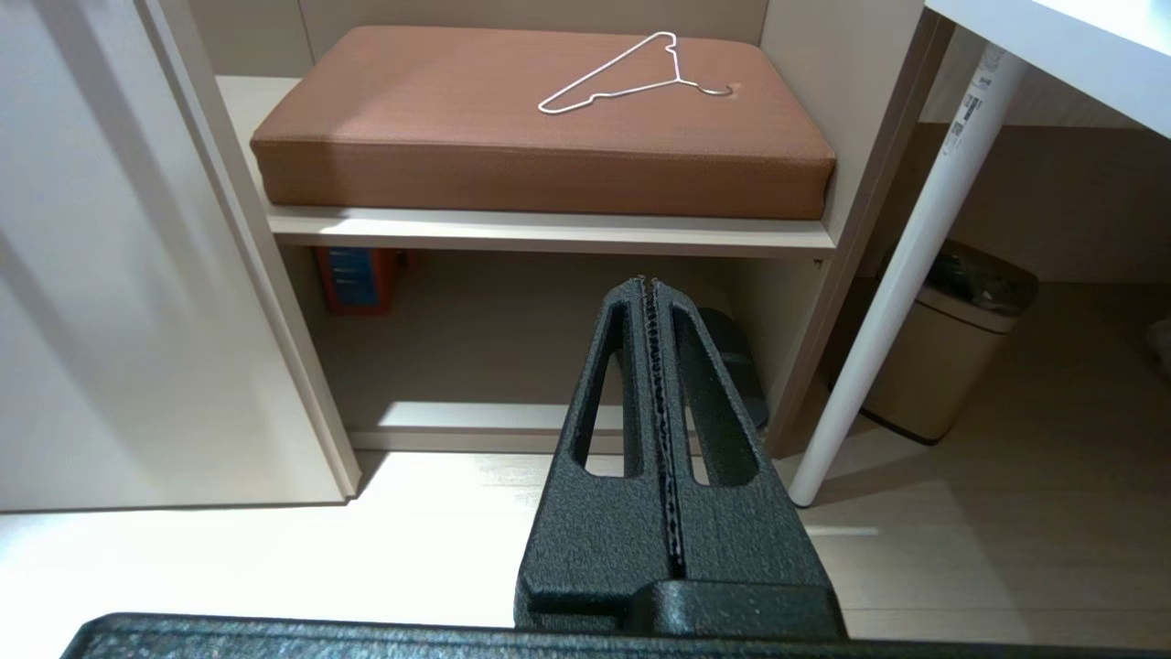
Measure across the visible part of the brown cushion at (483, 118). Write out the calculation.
Physical size: about 68.5 cm
Edges: (271, 113), (815, 128)
Size in pixels = sqrt((815 - 271)^2 + (128 - 113)^2) = 544 px
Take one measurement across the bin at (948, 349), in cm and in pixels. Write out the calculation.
Physical size: about 33.7 cm
Edges: (905, 436), (995, 257)
Size in pixels = sqrt((995 - 905)^2 + (436 - 257)^2) = 200 px
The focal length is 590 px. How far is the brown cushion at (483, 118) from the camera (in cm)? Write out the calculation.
Distance = focal length * physical size / size in pixels = 590 * 68.5 / 544 = 74.3 cm
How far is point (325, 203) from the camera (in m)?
0.736
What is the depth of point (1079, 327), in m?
1.285
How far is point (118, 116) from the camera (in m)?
0.511
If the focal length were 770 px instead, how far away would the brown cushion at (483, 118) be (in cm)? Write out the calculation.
Distance = focal length * physical size / size in pixels = 770 * 68.5 / 544 = 97.0 cm
